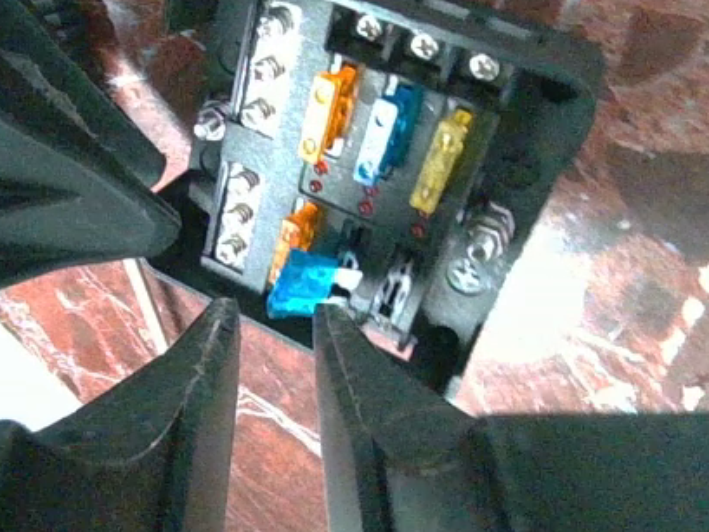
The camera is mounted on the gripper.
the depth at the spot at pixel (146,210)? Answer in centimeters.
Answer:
15.0
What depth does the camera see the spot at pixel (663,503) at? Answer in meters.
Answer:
0.033
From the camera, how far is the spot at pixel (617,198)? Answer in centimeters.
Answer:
15.6
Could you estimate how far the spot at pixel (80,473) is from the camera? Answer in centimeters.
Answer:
4.3
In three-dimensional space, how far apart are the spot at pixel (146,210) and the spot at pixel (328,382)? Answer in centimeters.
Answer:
6.8
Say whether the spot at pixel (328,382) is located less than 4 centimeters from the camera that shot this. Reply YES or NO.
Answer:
NO
